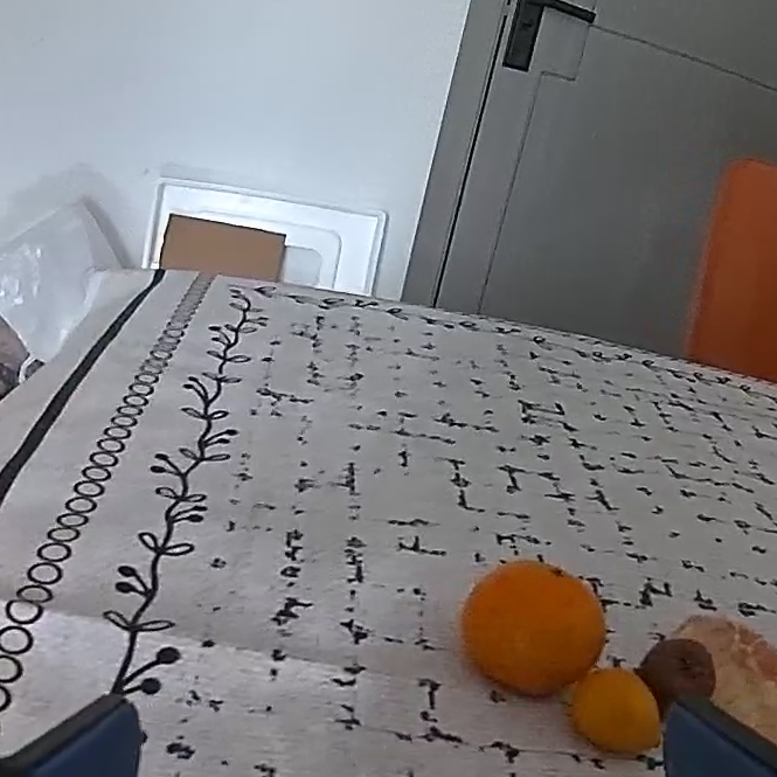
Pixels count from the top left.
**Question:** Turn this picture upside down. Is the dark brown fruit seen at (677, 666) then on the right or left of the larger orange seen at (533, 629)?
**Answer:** left

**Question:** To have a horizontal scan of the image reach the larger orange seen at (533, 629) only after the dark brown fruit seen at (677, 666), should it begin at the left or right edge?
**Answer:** right

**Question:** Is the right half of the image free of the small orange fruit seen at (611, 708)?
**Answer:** no

